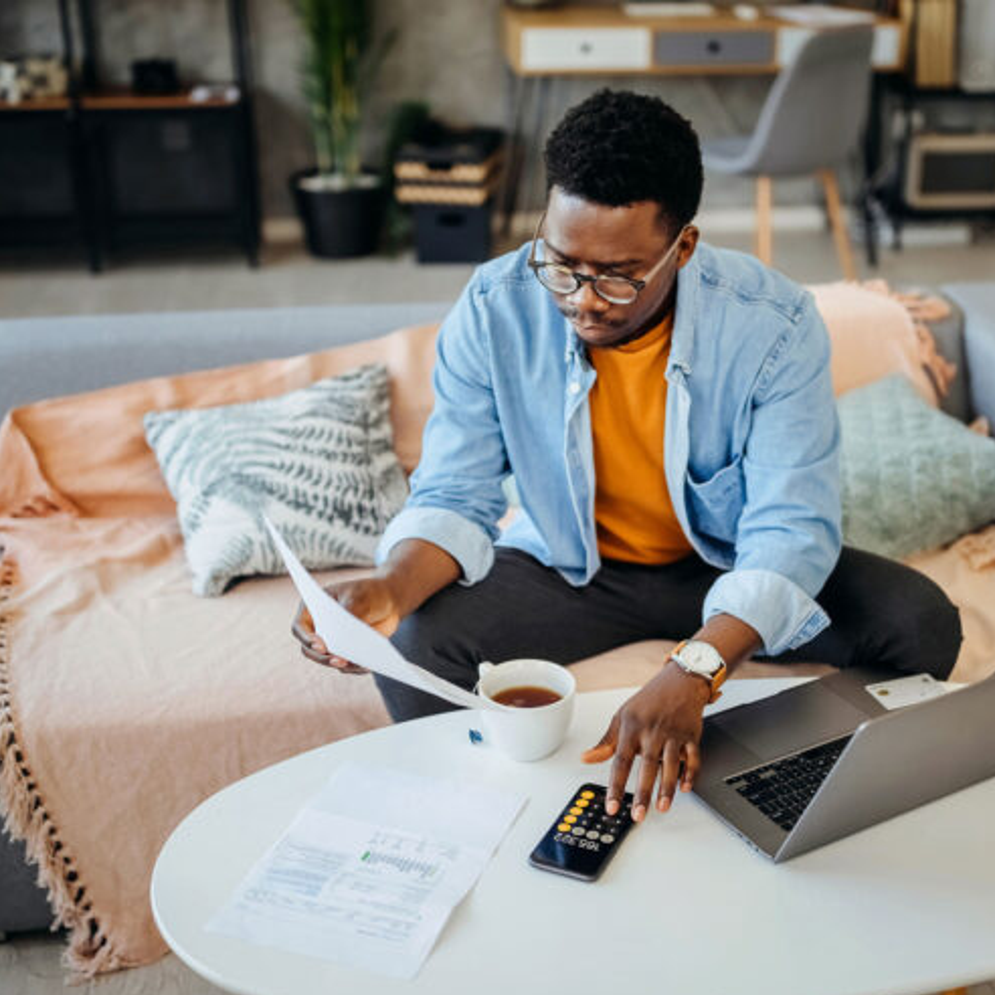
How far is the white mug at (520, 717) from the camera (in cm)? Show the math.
Endpoints: (526, 659), (526, 763)
Actual size ≈ 9.8 cm
Apparent size = 763 - 659 = 104 px
Focal length ≈ 1430 px
Distance = focal length × actual size / apparent size = 1430 × 9.8 / 104 = 134.8 cm
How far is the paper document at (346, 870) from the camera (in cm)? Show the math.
Endpoints: (208, 928), (524, 799)
Actual size ≈ 28.8 cm
Apparent size = √((524 - 208)² + (928 - 799)²) = 341 px
Distance = focal length × actual size / apparent size = 1430 × 28.8 / 341 = 120.8 cm
